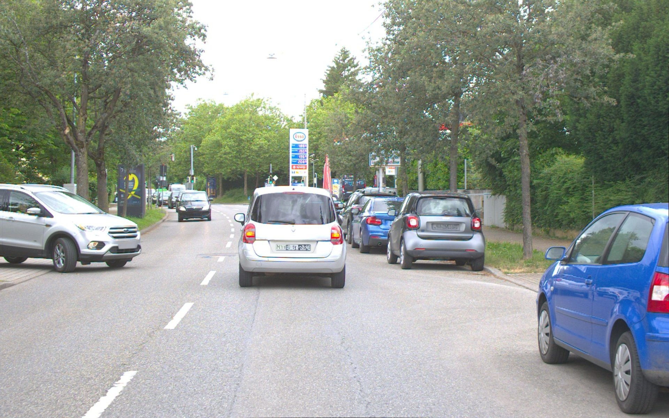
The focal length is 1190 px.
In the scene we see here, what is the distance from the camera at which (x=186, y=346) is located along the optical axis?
11394mm

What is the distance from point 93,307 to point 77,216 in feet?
26.1

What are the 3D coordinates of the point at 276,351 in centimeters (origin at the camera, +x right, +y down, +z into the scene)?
(-51, 134, 1090)

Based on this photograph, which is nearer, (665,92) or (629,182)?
(665,92)

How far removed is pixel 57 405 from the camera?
8.45 m

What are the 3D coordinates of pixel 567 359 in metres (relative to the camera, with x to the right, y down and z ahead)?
(2.07, 1.36, 10.53)

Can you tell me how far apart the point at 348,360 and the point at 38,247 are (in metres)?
14.4

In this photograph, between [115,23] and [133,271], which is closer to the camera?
[133,271]

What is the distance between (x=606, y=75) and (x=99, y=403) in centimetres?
2321

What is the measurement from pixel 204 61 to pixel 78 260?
19026mm

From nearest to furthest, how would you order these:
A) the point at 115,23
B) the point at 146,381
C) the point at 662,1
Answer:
the point at 146,381
the point at 662,1
the point at 115,23

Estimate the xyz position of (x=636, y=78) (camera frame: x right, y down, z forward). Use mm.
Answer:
(7001, -2891, 27486)

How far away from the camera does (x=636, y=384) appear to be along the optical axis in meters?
8.13

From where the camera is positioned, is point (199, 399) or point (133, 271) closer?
point (199, 399)

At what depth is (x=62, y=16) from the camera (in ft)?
134

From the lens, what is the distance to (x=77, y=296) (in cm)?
1749

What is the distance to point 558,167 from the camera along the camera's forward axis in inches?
1366

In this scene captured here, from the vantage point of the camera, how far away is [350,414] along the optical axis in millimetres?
8123

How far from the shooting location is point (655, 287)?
8002 millimetres

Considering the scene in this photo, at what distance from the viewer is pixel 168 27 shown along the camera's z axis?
130ft

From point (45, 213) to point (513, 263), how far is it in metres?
9.30

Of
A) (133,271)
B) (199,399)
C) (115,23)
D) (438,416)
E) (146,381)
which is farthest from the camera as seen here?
(115,23)

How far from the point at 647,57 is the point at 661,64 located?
1.20 m
